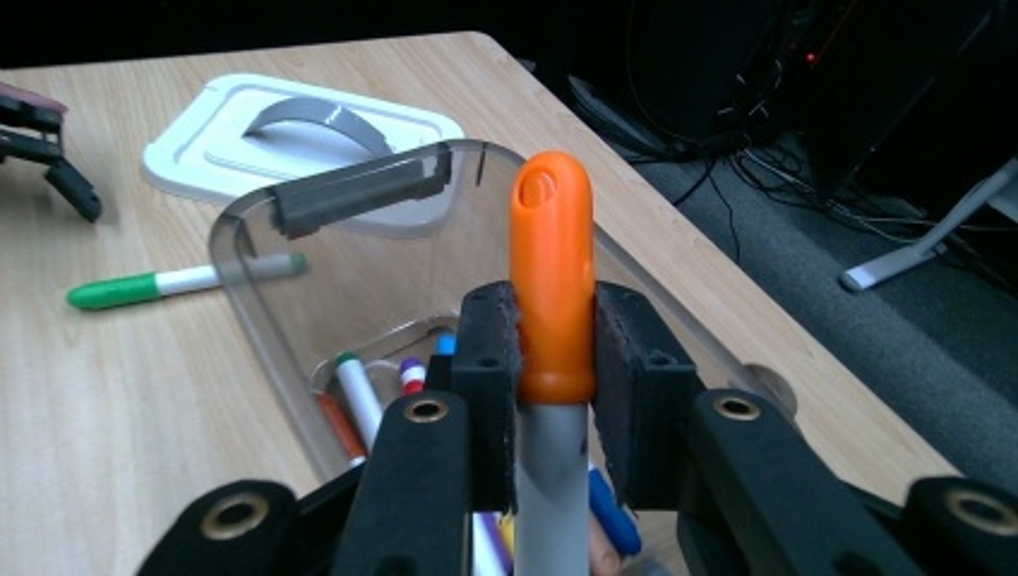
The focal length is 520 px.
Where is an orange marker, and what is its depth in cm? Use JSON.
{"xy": [553, 200], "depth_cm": 10.8}
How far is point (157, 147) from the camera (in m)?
0.41
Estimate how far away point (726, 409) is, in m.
0.07
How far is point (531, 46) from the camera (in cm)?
165.5
